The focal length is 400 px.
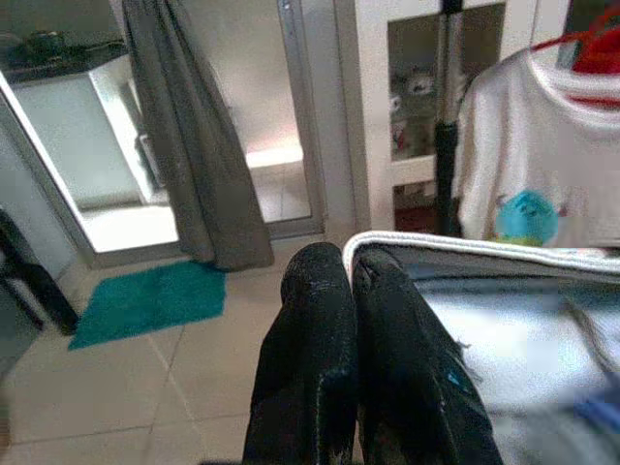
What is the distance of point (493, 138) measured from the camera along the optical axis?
580 mm

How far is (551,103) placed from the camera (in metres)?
0.511

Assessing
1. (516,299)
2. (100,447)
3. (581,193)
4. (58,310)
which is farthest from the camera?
(58,310)

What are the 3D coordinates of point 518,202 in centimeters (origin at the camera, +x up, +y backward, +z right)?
(4.3, -59.5, 31.1)

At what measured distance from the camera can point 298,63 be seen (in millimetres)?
1162

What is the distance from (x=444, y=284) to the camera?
0.108 metres

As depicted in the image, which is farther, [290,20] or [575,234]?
[290,20]

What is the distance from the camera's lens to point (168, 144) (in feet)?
3.483

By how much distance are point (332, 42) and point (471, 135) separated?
0.646m

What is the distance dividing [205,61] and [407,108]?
1.692 ft

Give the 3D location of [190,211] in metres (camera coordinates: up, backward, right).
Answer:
(0.060, -1.183, -0.368)

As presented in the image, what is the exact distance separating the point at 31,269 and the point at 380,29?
1.083 m

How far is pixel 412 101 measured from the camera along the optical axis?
0.952m

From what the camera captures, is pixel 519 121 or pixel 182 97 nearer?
pixel 519 121

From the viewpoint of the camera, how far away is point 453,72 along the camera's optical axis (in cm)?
44.3

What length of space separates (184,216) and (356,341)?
1200 mm

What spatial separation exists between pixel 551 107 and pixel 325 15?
73.0 cm

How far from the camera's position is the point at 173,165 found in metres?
1.093

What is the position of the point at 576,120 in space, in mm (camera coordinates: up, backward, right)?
(141, -500, 336)

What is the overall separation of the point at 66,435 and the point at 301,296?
1.163 m

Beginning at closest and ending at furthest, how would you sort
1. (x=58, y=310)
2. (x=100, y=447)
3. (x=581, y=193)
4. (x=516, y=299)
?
1. (x=516, y=299)
2. (x=581, y=193)
3. (x=100, y=447)
4. (x=58, y=310)

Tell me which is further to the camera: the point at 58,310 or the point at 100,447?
the point at 58,310

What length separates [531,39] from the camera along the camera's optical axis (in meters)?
0.808
